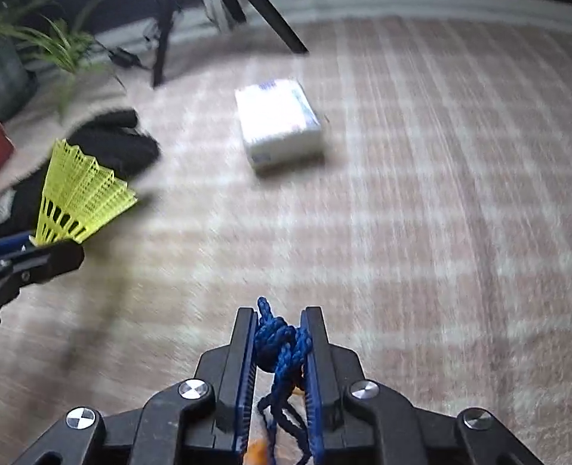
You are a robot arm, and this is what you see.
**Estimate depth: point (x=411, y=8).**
39.7 cm

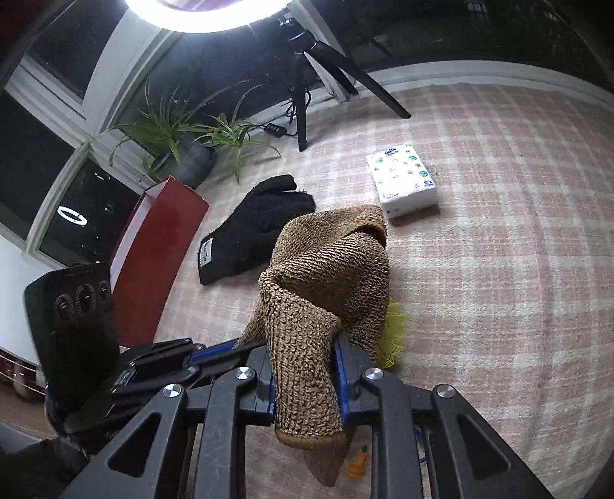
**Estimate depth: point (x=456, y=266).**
16.5 cm

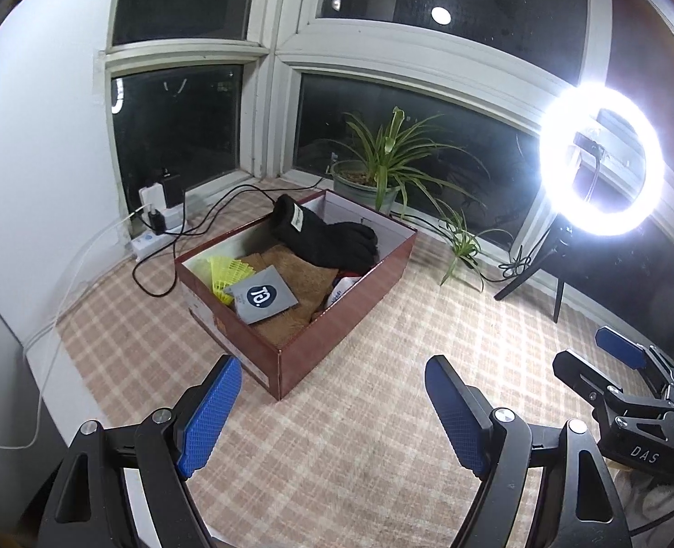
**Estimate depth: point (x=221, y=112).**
55.5 cm

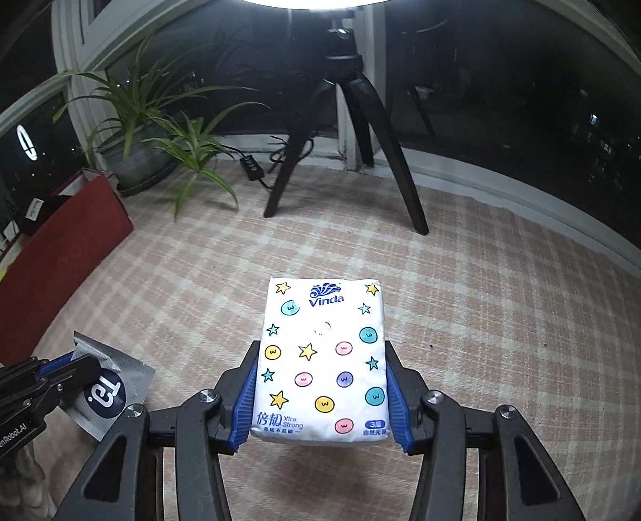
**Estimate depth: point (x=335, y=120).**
35.0 cm

